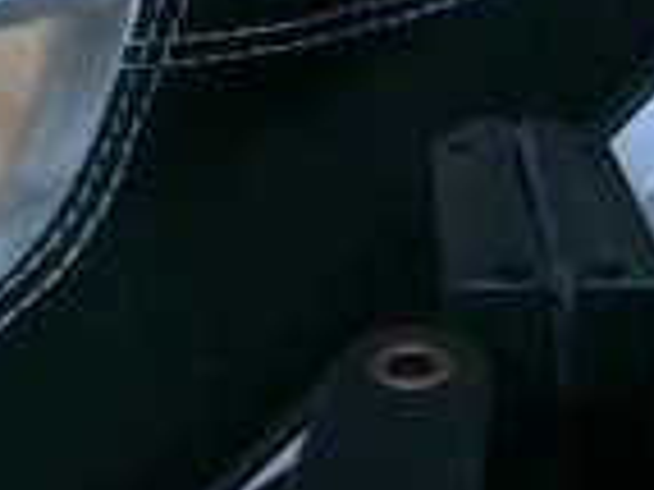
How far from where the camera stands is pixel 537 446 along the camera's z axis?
0.078 meters

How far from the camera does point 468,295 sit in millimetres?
76

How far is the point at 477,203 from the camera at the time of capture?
0.089 meters

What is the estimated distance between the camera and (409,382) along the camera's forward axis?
0.069 meters

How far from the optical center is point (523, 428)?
7.8cm
